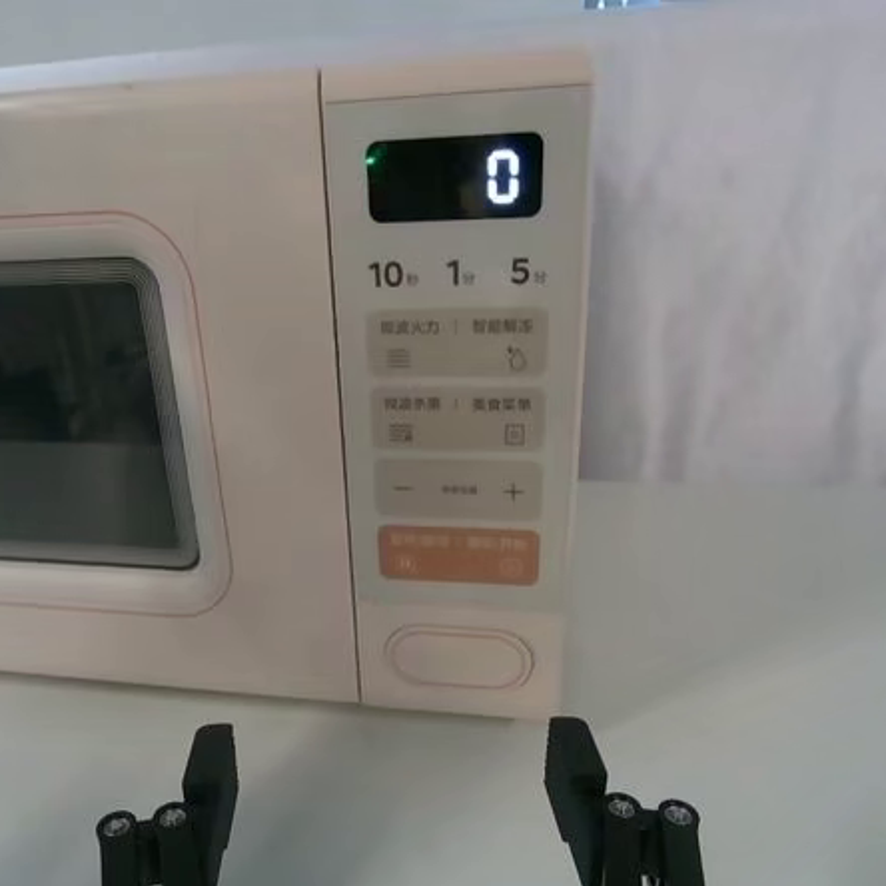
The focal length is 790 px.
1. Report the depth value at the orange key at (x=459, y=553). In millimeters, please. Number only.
288
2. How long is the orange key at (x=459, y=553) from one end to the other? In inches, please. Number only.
2.3
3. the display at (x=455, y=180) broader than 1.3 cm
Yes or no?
Yes.
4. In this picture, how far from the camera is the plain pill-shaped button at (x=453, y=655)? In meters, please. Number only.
0.308
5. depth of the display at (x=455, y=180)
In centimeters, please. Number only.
23.5
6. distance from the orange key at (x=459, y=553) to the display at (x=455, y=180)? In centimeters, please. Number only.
12.8
